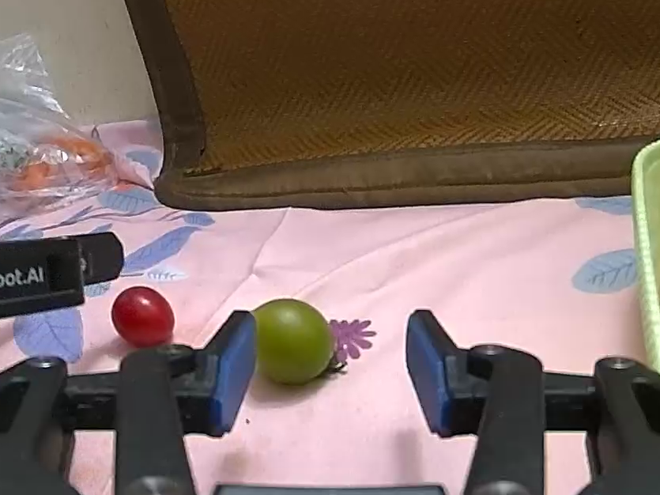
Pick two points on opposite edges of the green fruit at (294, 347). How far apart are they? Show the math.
Real span ≈ 3.0 cm
Opposite edges: (291, 299), (298, 387)
Span in the image = √((298 − 291)² + (387 − 299)²) = 88 px
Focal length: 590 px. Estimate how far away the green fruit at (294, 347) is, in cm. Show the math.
Distance = focal length × real span / span in the image = 590 × 3.0 / 88 = 20.1 cm
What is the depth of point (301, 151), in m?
0.381
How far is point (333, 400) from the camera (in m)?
0.186
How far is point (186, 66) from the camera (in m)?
0.405
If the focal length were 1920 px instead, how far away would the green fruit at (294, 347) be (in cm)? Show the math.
Distance = focal length × real span / span in the image = 1920 × 3.0 / 88 = 65.5 cm
